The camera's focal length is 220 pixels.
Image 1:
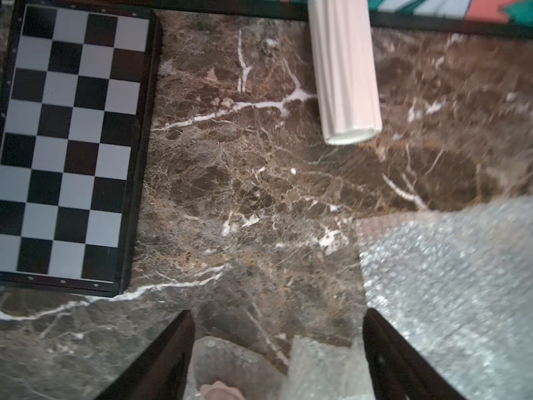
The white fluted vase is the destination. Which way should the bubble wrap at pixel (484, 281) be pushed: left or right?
left

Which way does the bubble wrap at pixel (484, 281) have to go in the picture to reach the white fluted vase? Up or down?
up

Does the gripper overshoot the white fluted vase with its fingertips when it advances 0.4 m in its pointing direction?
Yes

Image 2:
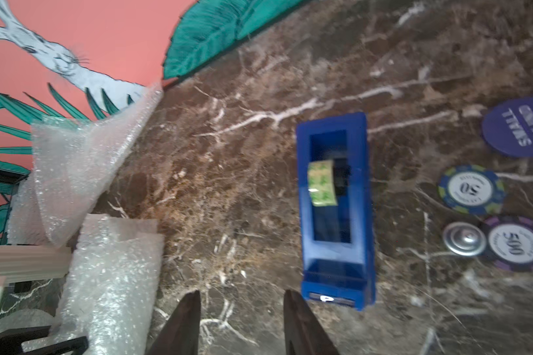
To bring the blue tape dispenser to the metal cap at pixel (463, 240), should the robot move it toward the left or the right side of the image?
right

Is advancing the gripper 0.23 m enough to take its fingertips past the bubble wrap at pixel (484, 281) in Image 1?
Yes

